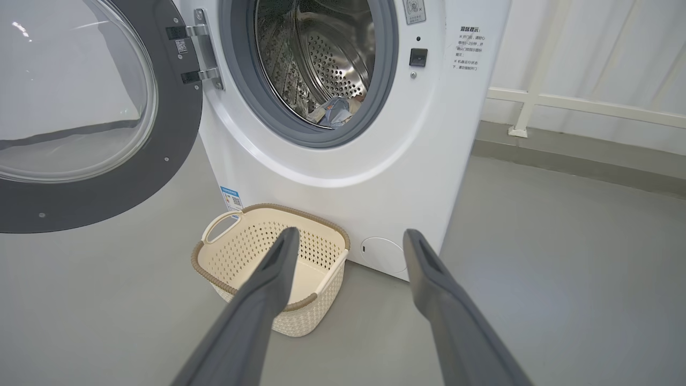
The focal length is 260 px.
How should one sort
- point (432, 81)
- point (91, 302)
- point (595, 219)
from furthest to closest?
1. point (595, 219)
2. point (91, 302)
3. point (432, 81)

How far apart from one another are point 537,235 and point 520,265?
0.133 metres

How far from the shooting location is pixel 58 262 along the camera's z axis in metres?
0.649

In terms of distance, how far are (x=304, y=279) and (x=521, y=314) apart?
44.4 centimetres

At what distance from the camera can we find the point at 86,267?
0.635m

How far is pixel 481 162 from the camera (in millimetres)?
991

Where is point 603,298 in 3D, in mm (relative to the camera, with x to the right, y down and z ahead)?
(542, 221, 521)

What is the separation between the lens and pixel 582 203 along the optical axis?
77.3 cm

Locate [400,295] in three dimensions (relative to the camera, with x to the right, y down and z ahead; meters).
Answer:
(0.120, 0.215, 0.549)

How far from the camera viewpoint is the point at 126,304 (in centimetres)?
54.8

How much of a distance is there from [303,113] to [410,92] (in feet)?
1.123

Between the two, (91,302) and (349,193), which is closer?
(349,193)

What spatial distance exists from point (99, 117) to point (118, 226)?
0.532 metres

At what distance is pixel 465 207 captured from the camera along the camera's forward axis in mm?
767

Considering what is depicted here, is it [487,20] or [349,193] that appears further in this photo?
[349,193]

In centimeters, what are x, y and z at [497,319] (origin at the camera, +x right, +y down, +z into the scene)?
(29.6, 24.3, 49.5)

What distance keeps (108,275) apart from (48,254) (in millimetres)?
247

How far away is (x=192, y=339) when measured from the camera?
483 millimetres

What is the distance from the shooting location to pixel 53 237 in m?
0.718

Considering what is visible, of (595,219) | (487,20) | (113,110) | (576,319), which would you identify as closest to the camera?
(487,20)

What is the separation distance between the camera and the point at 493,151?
3.160ft

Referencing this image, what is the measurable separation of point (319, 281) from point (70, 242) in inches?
28.79

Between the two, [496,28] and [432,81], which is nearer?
[496,28]
